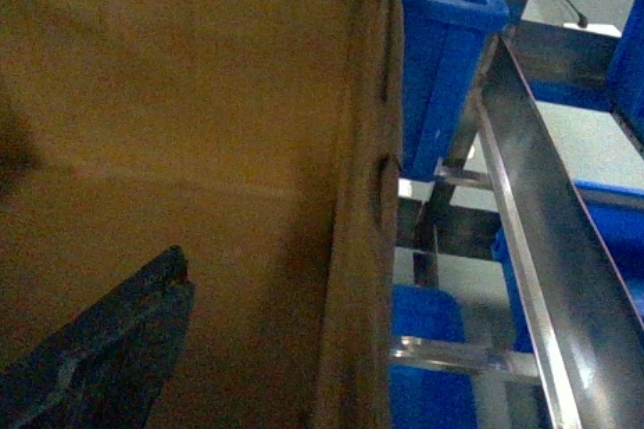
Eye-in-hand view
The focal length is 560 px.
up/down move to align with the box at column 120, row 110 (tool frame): down 8.9cm
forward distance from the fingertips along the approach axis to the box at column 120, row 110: 24.1cm
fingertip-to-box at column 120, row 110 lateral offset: left 17.3cm
